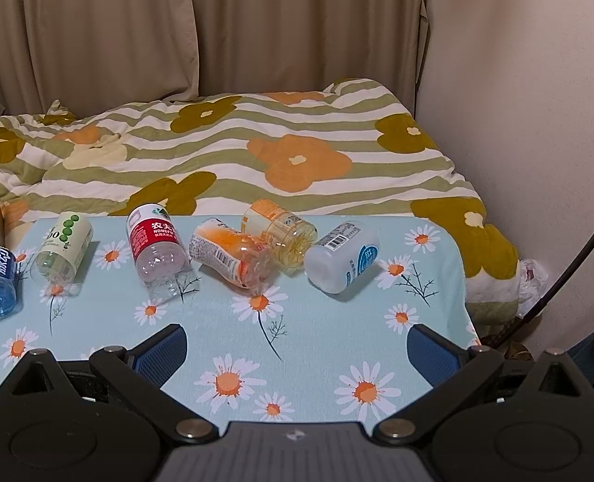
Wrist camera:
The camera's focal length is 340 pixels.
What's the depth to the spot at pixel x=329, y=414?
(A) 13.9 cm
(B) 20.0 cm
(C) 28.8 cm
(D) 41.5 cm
C

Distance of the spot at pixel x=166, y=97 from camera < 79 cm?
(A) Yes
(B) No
B

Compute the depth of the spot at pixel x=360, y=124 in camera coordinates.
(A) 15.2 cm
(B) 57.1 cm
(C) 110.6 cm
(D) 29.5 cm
C

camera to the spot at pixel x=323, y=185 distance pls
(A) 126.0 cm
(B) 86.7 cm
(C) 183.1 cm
B

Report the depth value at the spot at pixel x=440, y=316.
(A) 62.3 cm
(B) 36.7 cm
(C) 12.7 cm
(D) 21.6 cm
B

